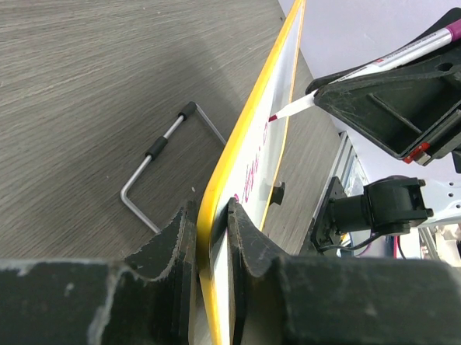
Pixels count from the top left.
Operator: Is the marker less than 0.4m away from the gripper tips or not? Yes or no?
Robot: yes
